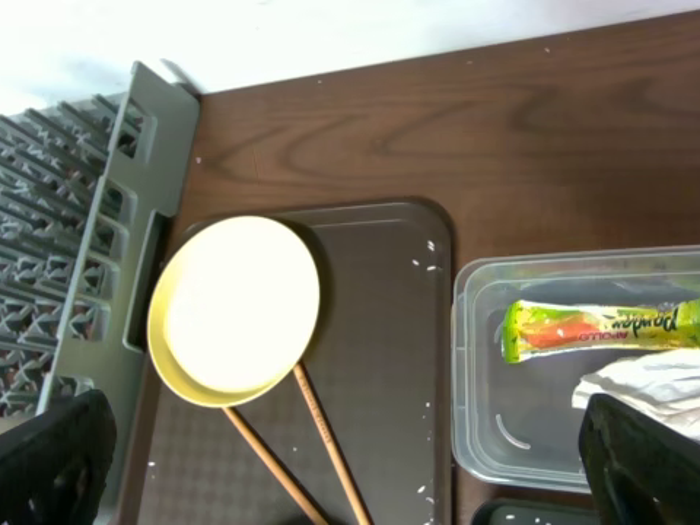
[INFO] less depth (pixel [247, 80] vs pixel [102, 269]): pixel [102, 269]
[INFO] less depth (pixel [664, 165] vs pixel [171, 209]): pixel [664, 165]
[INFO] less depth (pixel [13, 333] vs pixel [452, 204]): pixel [452, 204]
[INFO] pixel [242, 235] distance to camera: 49 centimeters
